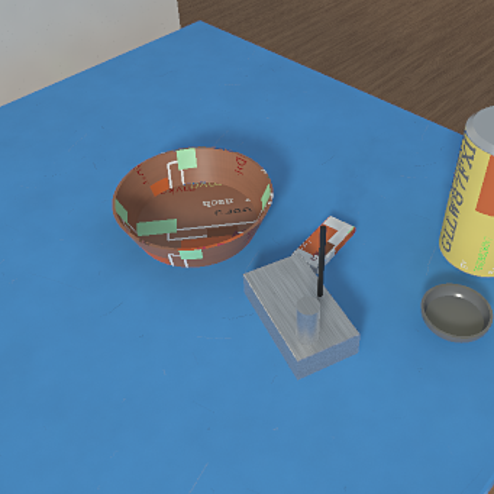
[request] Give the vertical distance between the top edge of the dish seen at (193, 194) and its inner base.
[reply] 3.0 centimetres
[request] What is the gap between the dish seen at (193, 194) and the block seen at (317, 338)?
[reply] 2.7 centimetres
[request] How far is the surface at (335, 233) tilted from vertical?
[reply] 89 deg
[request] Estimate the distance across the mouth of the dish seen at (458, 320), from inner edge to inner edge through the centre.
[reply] 4.7 centimetres
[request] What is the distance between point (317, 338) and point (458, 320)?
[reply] 11.1 centimetres
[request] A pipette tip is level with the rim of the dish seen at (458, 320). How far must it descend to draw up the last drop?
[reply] 0.9 centimetres
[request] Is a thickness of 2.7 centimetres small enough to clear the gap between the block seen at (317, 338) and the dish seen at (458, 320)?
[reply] yes
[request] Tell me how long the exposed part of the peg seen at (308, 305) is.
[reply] 3.2 centimetres
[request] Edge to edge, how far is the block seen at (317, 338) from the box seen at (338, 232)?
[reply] 0.5 centimetres
